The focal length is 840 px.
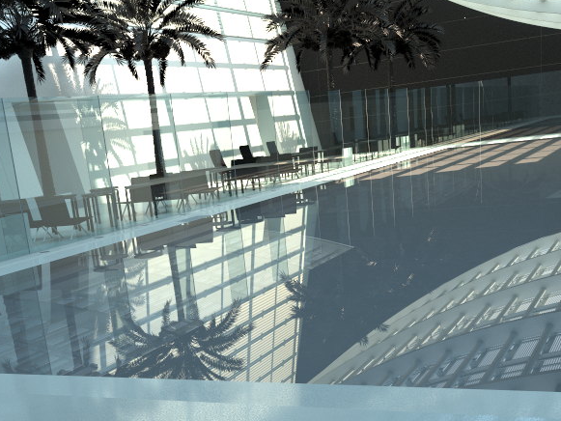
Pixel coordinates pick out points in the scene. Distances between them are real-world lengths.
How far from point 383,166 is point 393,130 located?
5.47 meters

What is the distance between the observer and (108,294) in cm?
1010

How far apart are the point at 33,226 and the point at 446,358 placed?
1081cm

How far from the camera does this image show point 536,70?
135 feet

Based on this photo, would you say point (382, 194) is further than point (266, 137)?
No

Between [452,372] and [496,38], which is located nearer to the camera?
[452,372]

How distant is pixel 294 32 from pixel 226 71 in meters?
7.08

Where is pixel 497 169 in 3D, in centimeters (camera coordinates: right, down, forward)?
(568, -99, 2338)

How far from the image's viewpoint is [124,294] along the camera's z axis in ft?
32.5

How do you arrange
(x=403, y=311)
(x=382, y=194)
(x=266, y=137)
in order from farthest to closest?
(x=266, y=137) → (x=382, y=194) → (x=403, y=311)

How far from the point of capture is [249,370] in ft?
20.0

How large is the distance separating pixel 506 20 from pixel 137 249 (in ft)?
102

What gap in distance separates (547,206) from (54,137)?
8.71 metres

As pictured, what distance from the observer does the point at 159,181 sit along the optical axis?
63.0ft

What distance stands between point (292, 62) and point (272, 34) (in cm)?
191

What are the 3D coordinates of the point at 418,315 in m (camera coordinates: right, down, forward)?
(1.19, 0.90, 7.33)

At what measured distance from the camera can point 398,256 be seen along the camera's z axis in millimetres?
10659

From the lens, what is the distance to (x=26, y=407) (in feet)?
18.0

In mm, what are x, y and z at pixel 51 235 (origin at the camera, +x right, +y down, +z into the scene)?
(-4211, 426, 15560)

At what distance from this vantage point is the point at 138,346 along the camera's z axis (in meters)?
7.20

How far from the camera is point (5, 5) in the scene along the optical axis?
20.4 metres

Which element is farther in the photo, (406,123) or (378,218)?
(406,123)

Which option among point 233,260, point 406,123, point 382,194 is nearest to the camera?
point 233,260
